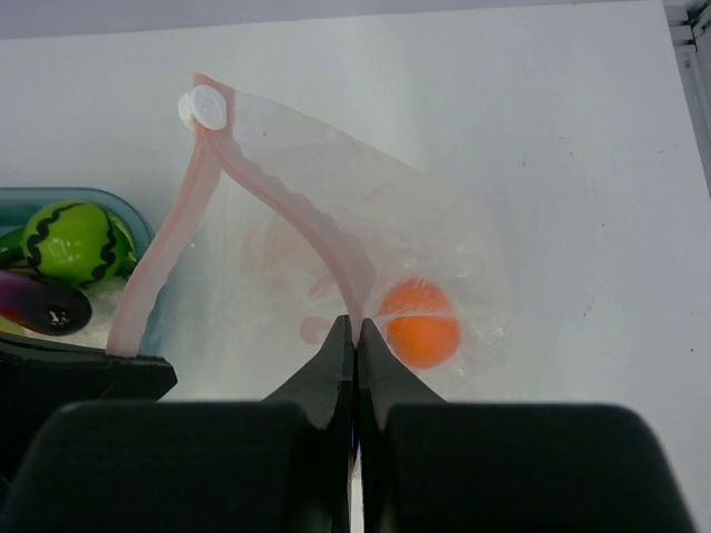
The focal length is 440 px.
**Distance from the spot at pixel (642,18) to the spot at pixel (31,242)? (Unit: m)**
0.754

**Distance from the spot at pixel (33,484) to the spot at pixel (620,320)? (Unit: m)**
0.562

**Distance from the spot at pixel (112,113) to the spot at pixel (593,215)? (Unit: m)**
0.596

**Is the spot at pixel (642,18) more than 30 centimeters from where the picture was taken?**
yes

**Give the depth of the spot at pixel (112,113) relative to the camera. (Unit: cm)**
52.8

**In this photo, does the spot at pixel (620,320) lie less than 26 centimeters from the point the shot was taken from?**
no

